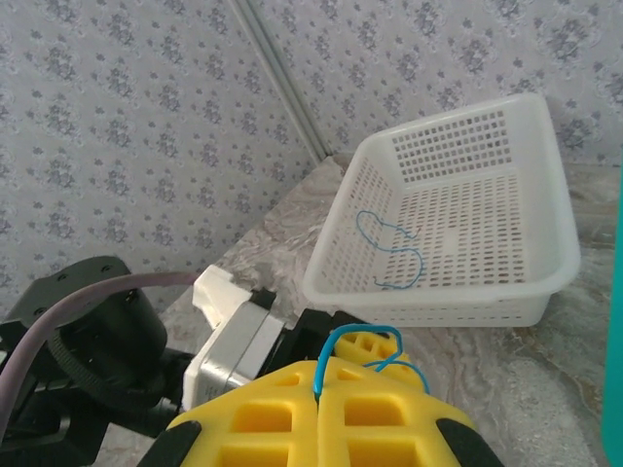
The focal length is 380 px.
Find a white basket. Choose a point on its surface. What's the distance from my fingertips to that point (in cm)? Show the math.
Where the fingertips would meet: pixel (317, 377), depth ≈ 9.3 cm
White basket: pixel (468, 179), depth ≈ 58.6 cm
Forward = object depth - fingertip depth = 58.6 - 9.3 = 49.3 cm
Right of the fingertips ≈ 24.0 cm
Down from the fingertips ≈ -12.0 cm
Distance = sqrt(forward^2 + right^2 + down^2) = sqrt(49.3^2 + 24.0^2 + (-12.0)^2) = 56.1 cm
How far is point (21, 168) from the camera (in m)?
0.589
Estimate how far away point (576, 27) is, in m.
0.431
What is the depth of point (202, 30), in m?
0.723
